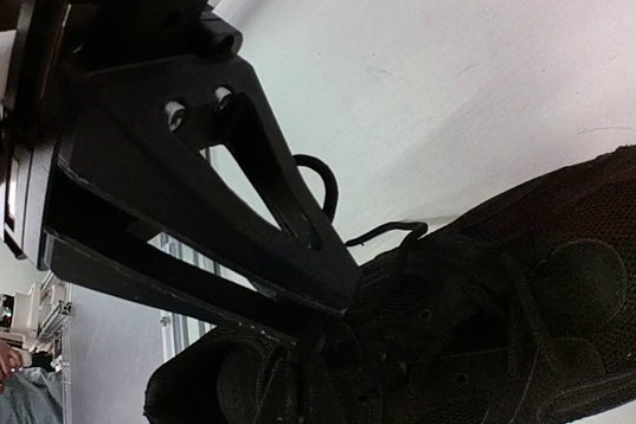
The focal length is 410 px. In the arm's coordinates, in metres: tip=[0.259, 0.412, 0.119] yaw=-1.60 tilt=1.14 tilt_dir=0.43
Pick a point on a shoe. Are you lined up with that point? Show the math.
Shoe: pixel (518, 322)
Where the gripper would land if lowered vertically: (374, 367)
Offset right in the picture ≈ 0.041 m
Offset up in the picture ≈ 0.008 m
Picture right, in the arm's axes = (cos(yaw), sin(yaw)) = (cos(-1.60), sin(-1.60)) = (-0.029, -1.000)
Picture up, in the arm's axes = (-sin(yaw), cos(yaw)) = (1.000, -0.029)
Move = offset right * picture right + offset up * picture up = 0.041 * (-0.029, -1.000) + 0.008 * (1.000, -0.029) = (0.007, -0.041) m
Goal = tip + move = (0.259, 0.412) + (0.007, -0.041) = (0.266, 0.371) m
Length of the move = sqrt(0.007^2 + (-0.041)^2) = 0.042 m
Lined up (within 0.02 m)? 0.042 >= 0.02, so no
